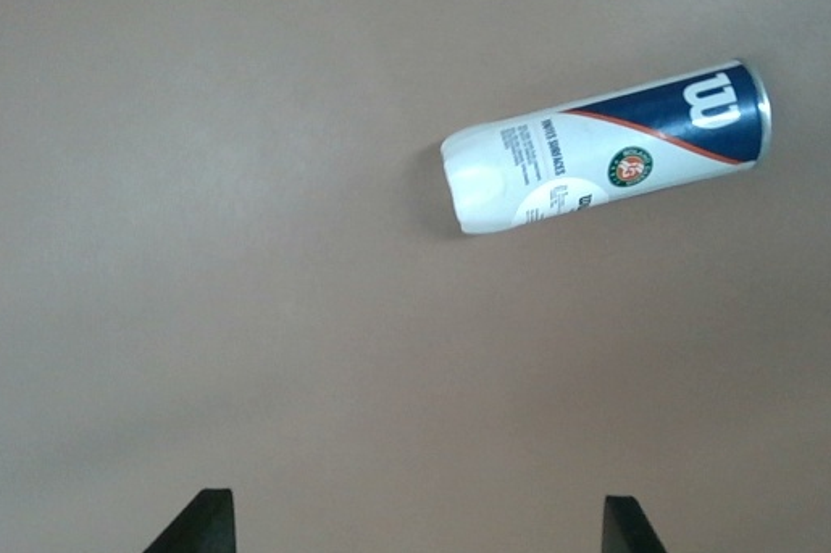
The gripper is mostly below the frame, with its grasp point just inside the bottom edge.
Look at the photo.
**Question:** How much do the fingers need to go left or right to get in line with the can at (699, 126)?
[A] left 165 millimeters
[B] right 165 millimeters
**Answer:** [B] right 165 millimeters

